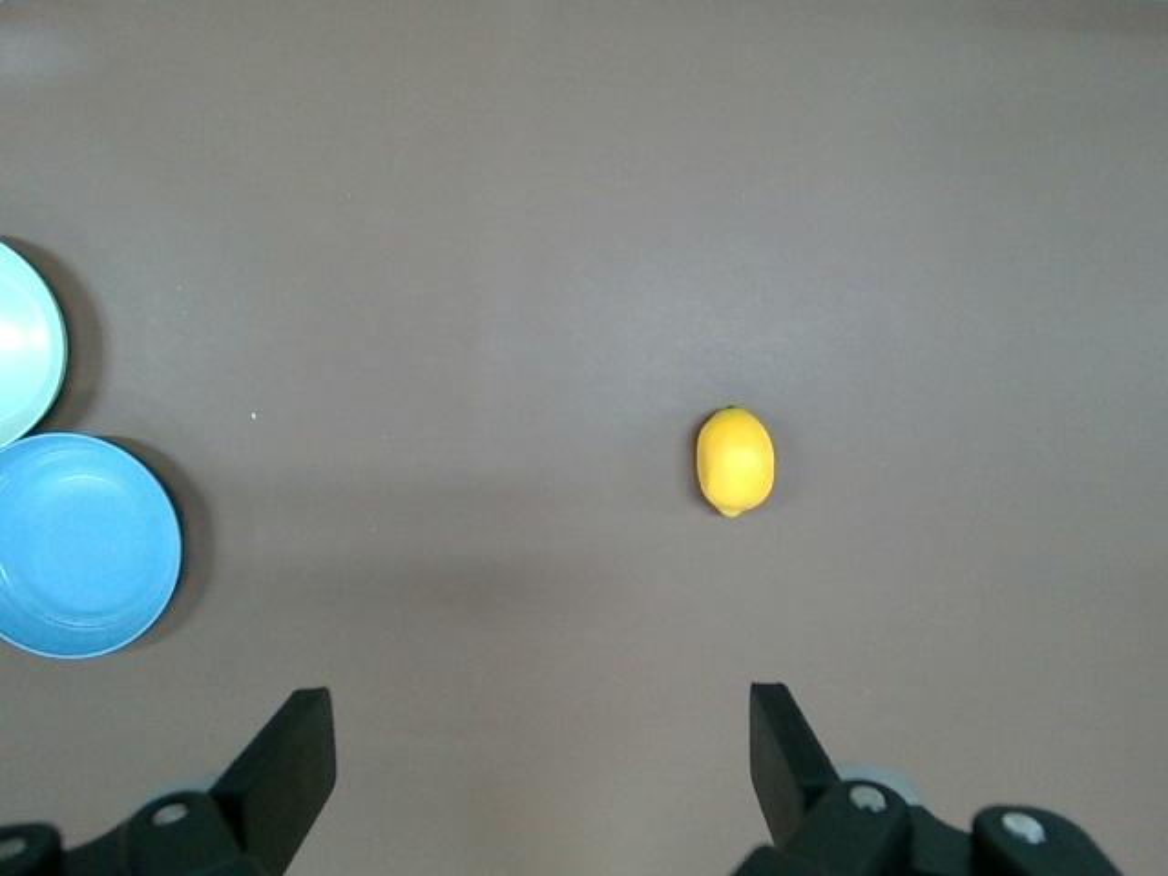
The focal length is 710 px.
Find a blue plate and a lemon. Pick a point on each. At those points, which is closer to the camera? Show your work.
Blue plate: pixel (92, 539), depth ≈ 62.6 cm
Lemon: pixel (736, 451), depth ≈ 56.2 cm
Comparison: 56.2 < 62.6
Answer: lemon
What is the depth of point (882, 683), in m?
0.636
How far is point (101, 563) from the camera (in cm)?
62.7
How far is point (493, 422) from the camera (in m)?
0.623
